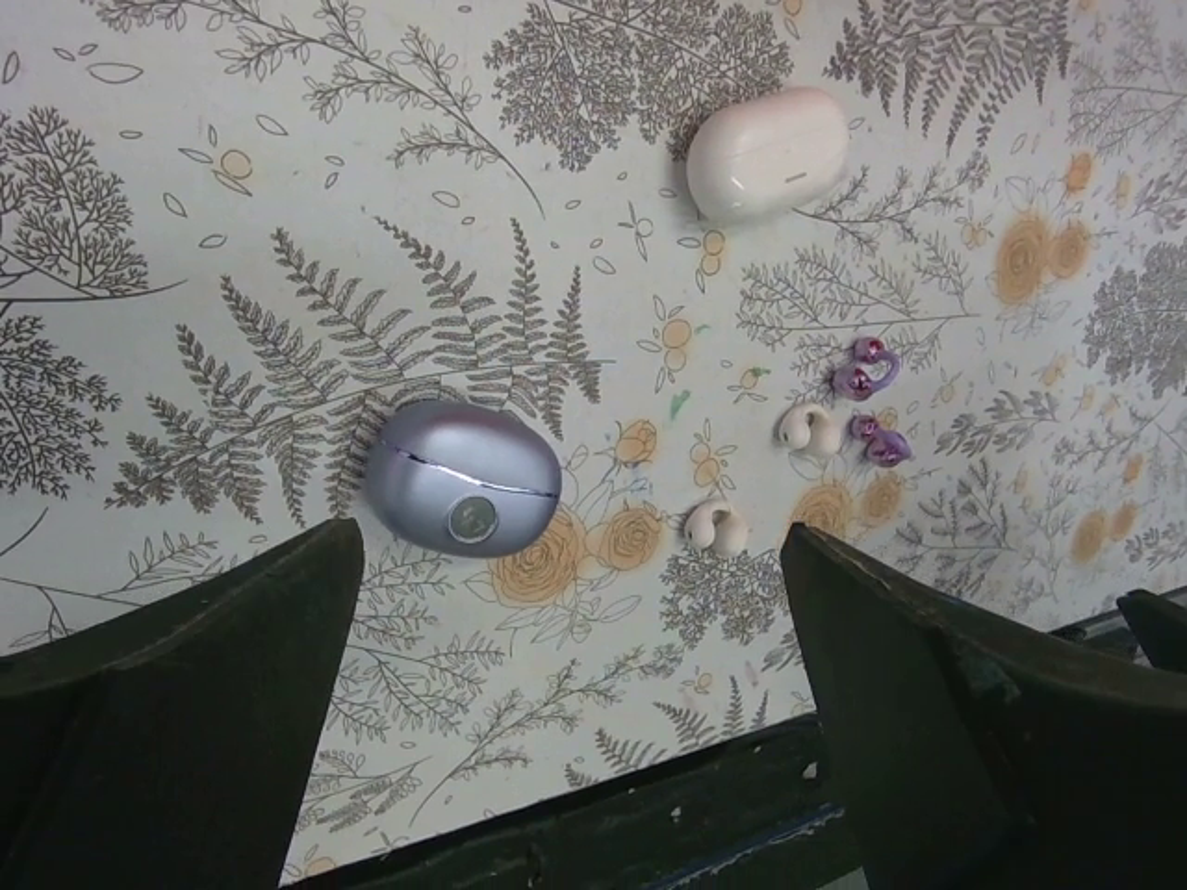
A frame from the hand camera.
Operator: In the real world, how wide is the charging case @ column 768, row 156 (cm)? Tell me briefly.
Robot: 3.7 cm
